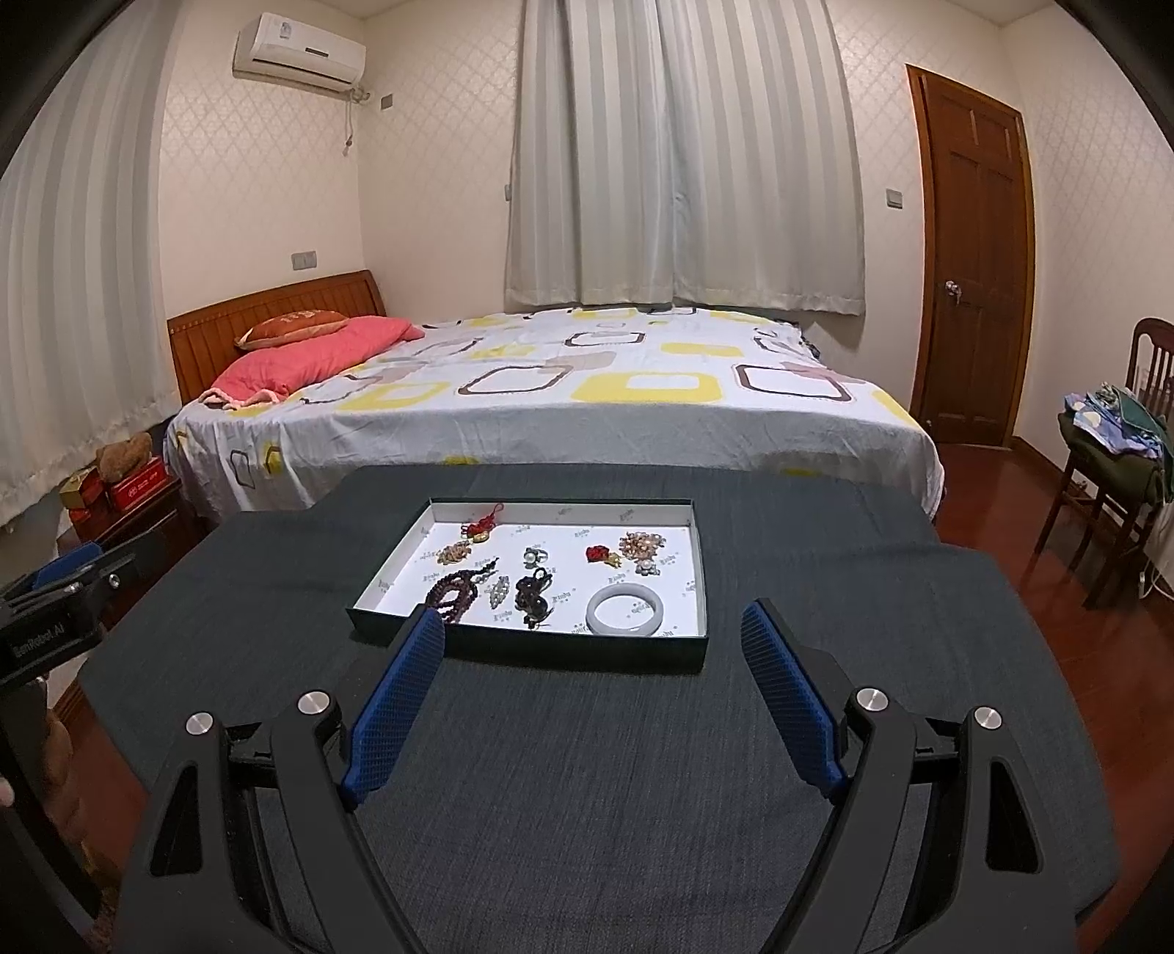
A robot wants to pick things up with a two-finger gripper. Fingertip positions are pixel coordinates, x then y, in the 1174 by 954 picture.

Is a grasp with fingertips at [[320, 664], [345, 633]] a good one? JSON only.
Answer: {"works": false, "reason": "misses"}

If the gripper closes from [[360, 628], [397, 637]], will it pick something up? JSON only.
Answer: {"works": false, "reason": "too_narrow"}

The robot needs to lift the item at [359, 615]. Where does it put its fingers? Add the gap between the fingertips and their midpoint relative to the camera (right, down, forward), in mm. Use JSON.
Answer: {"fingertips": [[340, 629], [419, 635]], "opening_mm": 89, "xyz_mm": [-202, 132, 375]}

